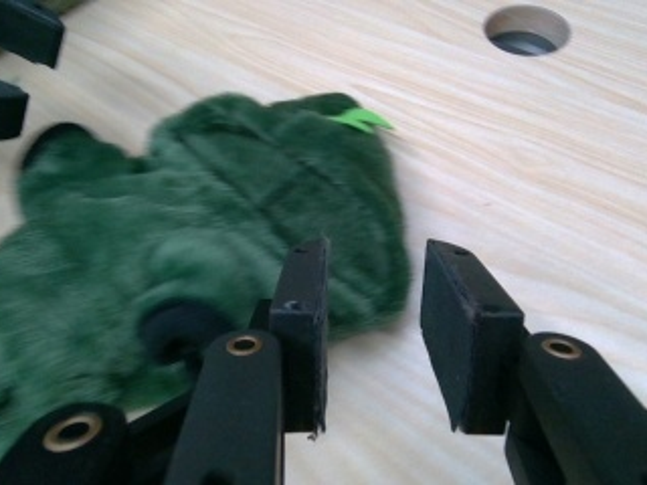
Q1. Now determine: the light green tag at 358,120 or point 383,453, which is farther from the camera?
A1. The light green tag at 358,120.

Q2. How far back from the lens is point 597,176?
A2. 20.2 cm.

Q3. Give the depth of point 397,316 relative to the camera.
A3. About 17.9 cm from the camera.

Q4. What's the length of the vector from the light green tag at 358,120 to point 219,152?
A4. Best guess: 6.8 cm.

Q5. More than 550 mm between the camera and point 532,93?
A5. No.

